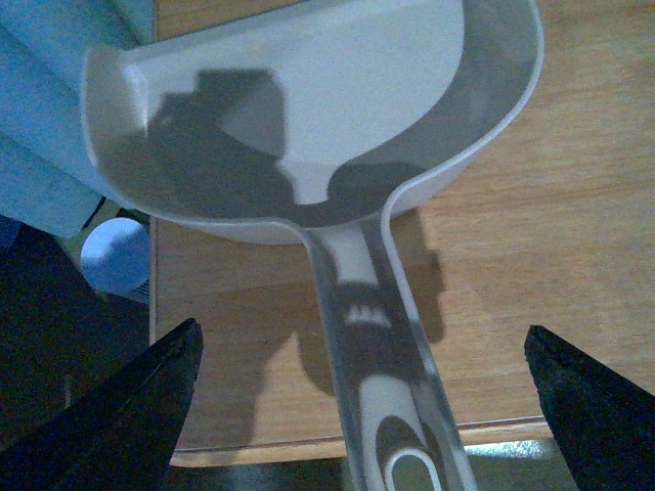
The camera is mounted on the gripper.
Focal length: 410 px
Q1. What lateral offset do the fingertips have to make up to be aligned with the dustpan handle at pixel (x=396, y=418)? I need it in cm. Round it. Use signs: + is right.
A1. +1

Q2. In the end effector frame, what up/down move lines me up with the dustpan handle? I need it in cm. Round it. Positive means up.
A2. -3

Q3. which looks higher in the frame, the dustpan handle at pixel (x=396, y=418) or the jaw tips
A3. the jaw tips

